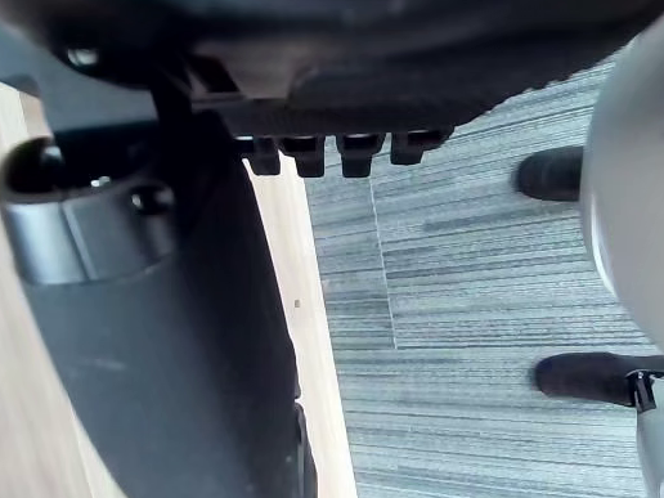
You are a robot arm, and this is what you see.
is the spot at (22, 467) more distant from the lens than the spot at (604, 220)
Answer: yes
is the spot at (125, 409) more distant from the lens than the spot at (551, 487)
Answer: no
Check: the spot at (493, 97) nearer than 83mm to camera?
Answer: yes
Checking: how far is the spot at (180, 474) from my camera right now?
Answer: Approximately 68mm.
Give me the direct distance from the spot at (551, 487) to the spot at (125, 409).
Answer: My estimate is 741mm.
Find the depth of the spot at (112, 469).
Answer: About 69mm from the camera.
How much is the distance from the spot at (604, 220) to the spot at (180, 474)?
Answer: 213mm or so.
